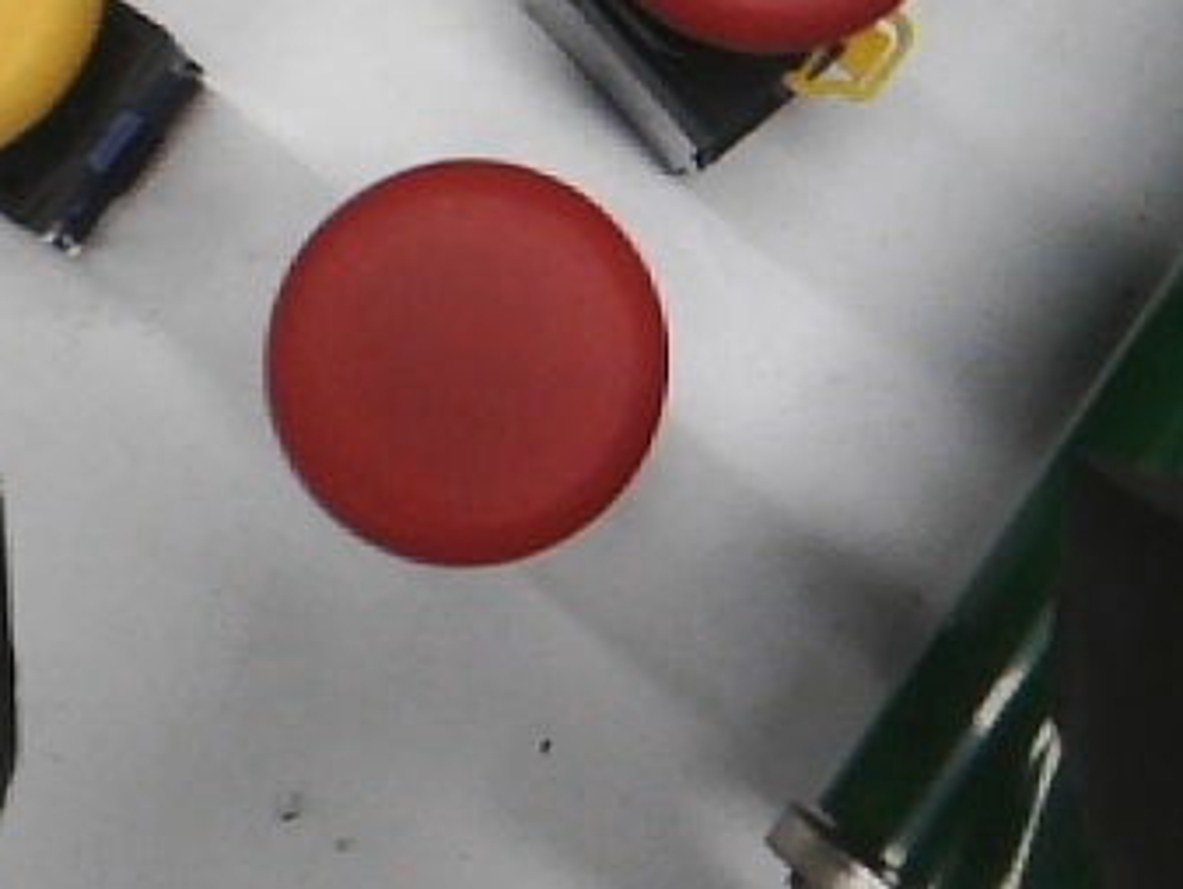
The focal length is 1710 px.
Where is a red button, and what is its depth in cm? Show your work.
Pixel: (470, 337)
Edge pixels: (326, 504), (608, 222)
Span in pixels = √((608 − 326)² + (504 − 222)²) = 399 px
True span ≈ 3.7 cm
Distance = focal length × true span ÷ span in pixels = 1710 × 3.7 ÷ 399 = 15.9 cm
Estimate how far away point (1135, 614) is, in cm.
10.5
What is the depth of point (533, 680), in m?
0.230
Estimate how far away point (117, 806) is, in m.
0.224
